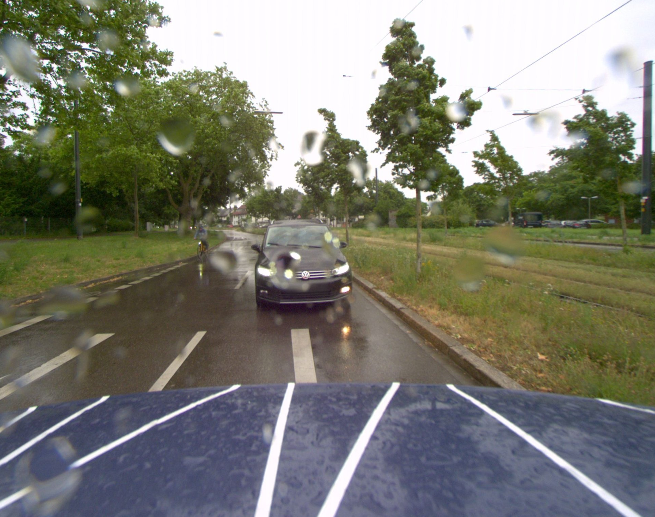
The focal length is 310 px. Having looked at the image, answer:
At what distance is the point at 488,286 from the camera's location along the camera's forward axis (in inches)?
294

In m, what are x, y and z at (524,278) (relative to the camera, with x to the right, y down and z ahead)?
(5.08, 0.48, 8.96)

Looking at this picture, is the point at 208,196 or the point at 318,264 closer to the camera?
the point at 318,264

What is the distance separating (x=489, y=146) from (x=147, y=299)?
62.8 ft

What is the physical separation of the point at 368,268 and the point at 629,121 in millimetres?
12254

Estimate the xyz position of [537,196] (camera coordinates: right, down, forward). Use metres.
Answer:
(44.62, -13.65, 71.91)

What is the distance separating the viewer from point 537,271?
9.99 m

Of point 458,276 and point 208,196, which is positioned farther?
point 208,196

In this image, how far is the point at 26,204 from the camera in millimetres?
19216

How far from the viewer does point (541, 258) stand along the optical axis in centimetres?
1352

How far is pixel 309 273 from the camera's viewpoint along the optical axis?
5.25 m

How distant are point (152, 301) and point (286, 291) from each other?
3757 millimetres

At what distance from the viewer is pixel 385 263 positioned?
9.66 metres

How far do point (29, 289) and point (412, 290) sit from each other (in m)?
8.92

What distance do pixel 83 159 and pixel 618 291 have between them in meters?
25.4

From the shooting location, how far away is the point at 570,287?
7.92m

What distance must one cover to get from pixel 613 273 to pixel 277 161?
23.4 meters

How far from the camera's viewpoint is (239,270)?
10.9m

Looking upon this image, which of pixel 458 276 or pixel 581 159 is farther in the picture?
pixel 581 159

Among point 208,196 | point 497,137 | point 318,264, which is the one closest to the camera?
point 318,264

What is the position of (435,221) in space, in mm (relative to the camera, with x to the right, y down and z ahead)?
(14182, -5142, 43624)

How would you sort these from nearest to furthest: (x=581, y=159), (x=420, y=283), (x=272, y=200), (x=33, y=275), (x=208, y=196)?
(x=420, y=283) → (x=33, y=275) → (x=581, y=159) → (x=208, y=196) → (x=272, y=200)

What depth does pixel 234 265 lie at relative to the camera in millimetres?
12435
